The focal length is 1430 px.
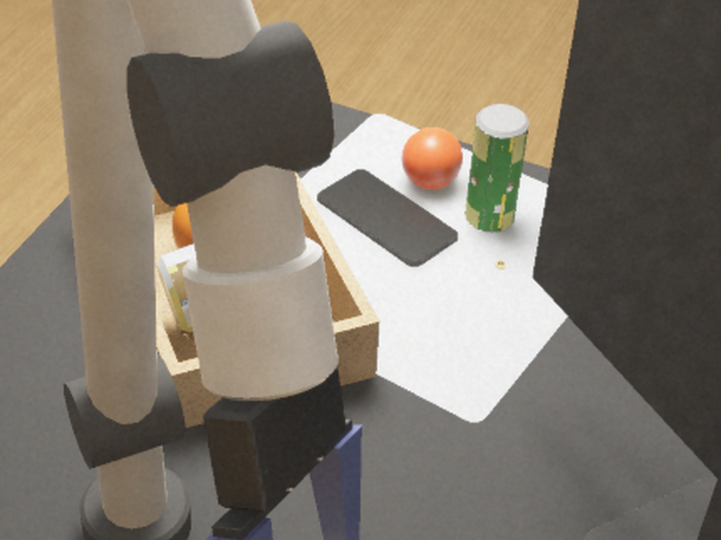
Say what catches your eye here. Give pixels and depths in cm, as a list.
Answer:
- ball [431, 158]: 150.4 cm
- can [495, 168]: 144.0 cm
- phone [388, 217]: 150.4 cm

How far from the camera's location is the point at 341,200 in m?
1.520

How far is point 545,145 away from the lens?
2.733 m

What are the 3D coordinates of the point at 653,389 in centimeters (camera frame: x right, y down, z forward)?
(23.8, 9.8, 117.2)

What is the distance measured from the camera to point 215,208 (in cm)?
65.4

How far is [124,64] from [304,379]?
0.233 meters

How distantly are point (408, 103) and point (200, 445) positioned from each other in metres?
1.624

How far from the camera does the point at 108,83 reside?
0.804 meters

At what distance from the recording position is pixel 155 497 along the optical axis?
115.7cm

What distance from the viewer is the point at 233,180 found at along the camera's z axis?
0.647 meters

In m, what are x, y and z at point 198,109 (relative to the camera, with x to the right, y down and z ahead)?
(-0.071, -0.070, 0.624)

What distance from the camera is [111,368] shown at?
1.019 metres

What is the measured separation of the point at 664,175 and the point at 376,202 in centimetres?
50.2

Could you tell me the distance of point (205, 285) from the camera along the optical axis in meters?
0.663

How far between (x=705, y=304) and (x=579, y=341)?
33.0 cm
